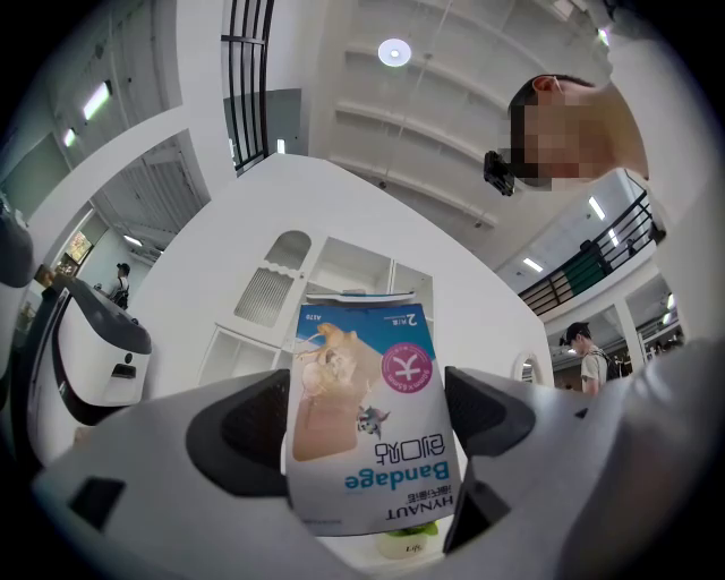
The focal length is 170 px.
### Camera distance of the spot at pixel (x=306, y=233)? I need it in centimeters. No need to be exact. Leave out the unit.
87

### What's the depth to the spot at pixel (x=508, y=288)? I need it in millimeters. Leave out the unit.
1610

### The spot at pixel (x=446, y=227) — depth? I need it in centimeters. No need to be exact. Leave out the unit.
503

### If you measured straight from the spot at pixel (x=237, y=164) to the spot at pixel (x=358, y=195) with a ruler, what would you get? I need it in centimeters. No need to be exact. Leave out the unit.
162

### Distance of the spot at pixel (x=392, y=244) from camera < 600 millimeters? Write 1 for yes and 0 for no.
0

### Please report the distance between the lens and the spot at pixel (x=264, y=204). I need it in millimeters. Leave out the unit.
1313

